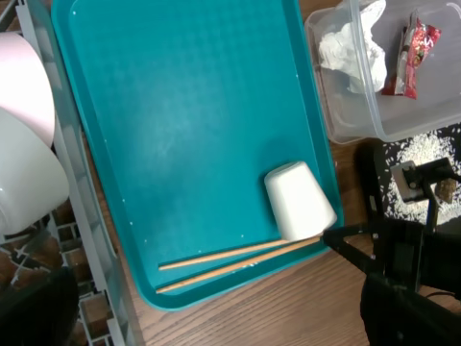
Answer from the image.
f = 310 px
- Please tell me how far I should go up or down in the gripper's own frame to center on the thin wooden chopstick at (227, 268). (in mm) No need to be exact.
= down by 229
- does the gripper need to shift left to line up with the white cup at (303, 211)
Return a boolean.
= False
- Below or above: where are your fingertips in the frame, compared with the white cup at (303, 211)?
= Below
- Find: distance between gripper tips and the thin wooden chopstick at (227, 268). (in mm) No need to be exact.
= 340
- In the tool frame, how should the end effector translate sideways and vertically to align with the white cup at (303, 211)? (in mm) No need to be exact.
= right by 102 / down by 139
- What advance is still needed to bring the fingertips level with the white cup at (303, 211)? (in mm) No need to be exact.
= 254
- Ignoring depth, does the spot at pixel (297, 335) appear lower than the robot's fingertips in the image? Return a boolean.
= True
